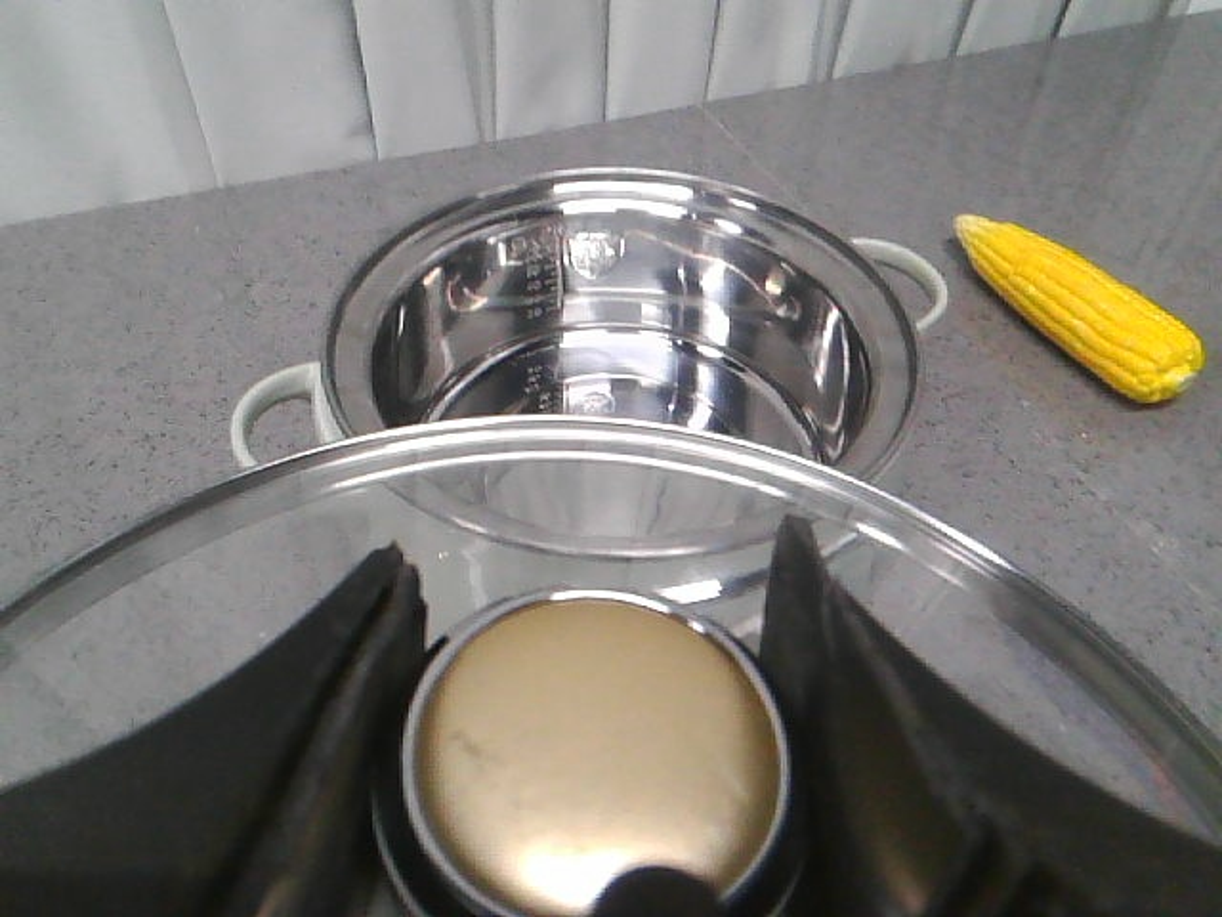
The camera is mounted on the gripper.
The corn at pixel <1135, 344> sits 52.7 cm from the camera.
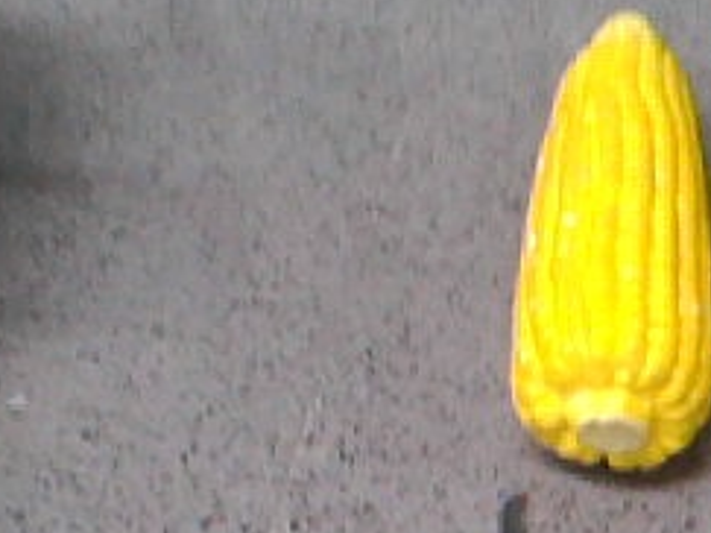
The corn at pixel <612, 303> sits 35.1 cm from the camera.
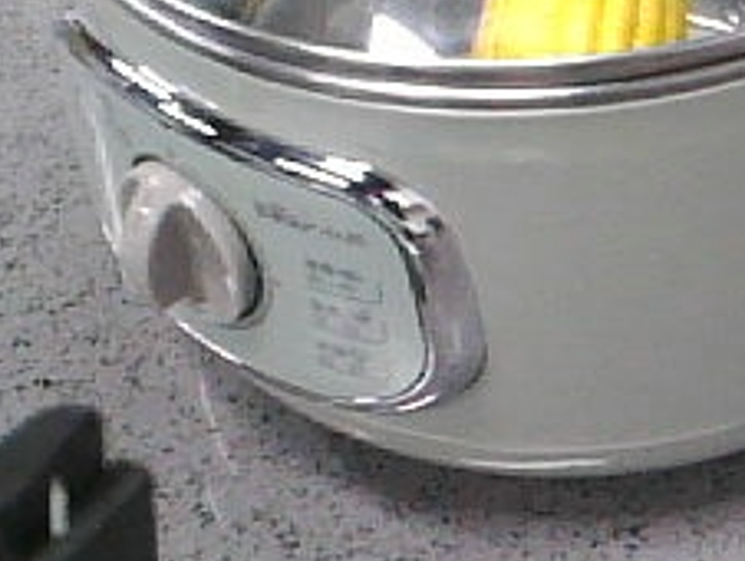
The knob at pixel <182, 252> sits 33.6 cm from the camera.
